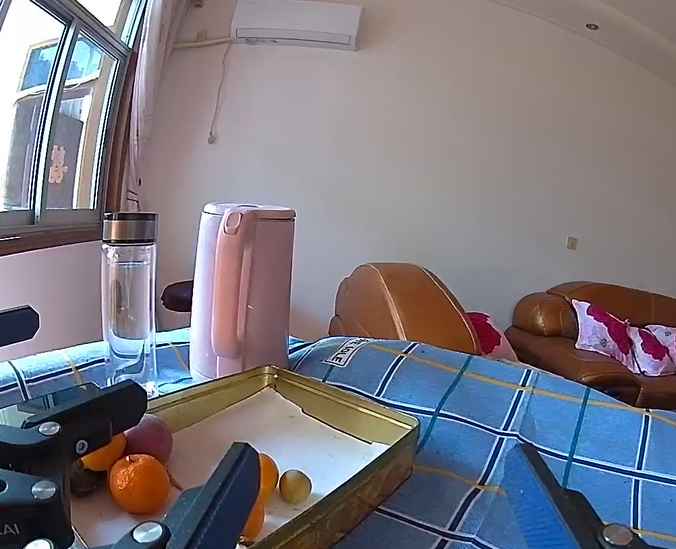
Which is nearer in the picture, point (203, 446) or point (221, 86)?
point (203, 446)

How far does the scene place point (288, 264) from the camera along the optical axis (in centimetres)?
52.7

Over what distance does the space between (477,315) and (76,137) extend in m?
2.400

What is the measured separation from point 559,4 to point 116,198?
3.108 m

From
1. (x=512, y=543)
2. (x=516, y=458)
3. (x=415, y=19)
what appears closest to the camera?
(x=516, y=458)

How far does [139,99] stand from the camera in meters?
1.997

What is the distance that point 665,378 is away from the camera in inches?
73.26

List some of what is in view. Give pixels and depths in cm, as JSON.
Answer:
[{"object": "tray", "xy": [344, 415], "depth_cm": 39.5}, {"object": "cloth", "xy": [610, 482], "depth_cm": 29.5}]

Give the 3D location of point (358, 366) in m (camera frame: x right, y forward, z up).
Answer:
(0.025, 0.510, -0.115)

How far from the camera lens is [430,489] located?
1.023ft

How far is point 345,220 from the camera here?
8.431ft

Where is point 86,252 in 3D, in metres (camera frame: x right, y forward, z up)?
(-1.141, 1.631, 0.141)

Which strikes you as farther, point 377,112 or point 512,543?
point 377,112

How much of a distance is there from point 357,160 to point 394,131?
0.986 feet

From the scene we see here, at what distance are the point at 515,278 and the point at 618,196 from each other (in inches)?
44.47

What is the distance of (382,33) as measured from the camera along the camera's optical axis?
2.419 m

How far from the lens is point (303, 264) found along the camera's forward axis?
2.587 m

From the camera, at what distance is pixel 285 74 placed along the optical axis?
7.984 ft
